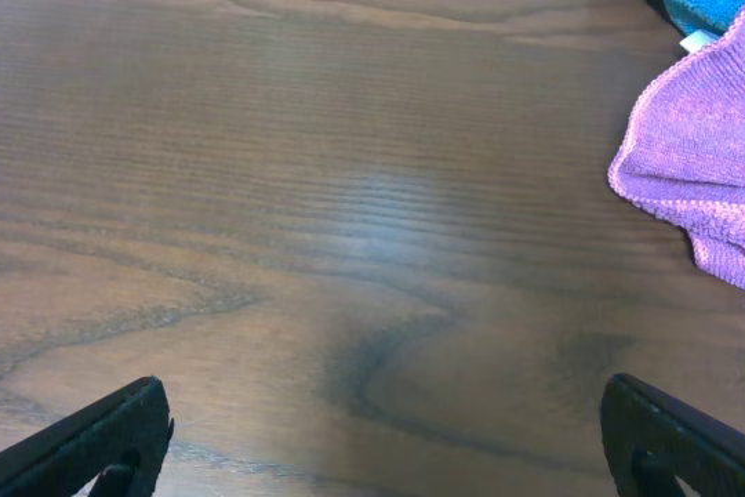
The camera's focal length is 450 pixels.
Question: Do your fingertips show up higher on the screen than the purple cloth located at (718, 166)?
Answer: No.

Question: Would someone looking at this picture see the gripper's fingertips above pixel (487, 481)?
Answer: Yes.

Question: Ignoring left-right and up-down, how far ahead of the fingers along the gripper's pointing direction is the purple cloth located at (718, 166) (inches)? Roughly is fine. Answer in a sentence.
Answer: Along the gripper's pointing direction, the purple cloth located at (718, 166) lies ahead of the fingertips by 5 inches.

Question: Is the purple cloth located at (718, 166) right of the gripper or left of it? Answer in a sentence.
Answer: To line up with the purple cloth located at (718, 166), the gripper must shift right.

